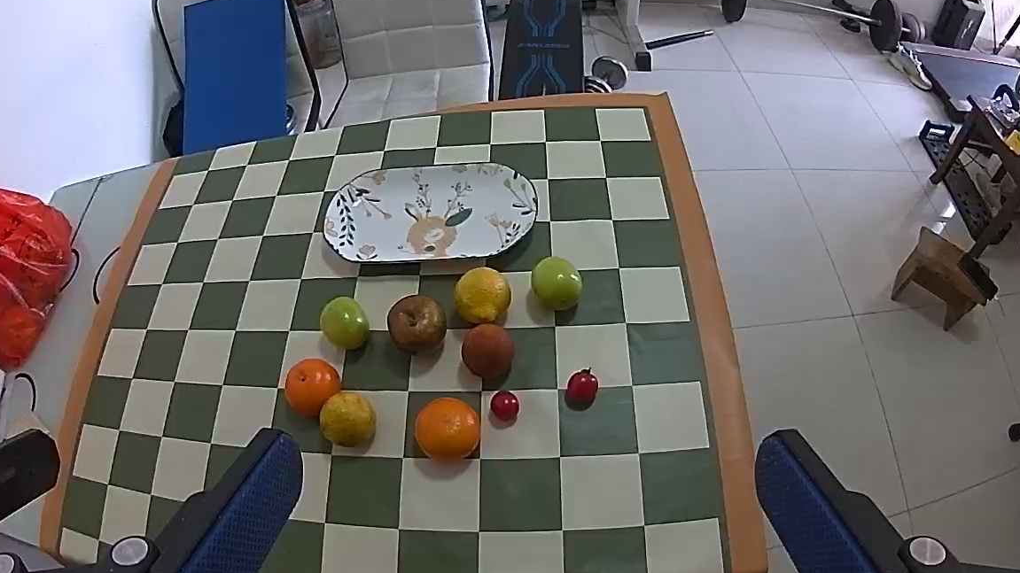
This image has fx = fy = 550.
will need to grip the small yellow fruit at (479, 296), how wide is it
around 61 millimeters
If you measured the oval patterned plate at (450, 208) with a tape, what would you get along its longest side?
around 279 millimeters
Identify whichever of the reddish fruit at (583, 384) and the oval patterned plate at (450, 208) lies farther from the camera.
the oval patterned plate
